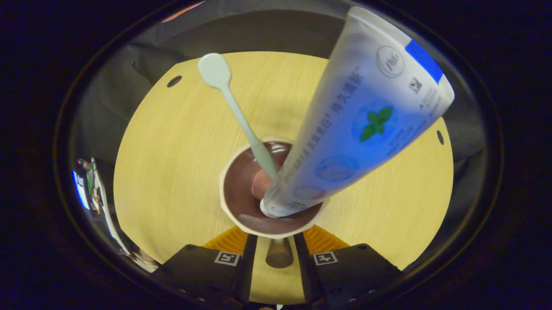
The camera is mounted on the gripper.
[request] Give me the depth of pixel column 285, row 59.
[reply] 25.3 cm or so.
[request] Check: pixel column 179, row 234 nearer than 8 cm to camera? Yes or no?
[reply] no
[request] Depth reading at pixel column 181, row 146?
[reply] 20.9 cm, roughly.
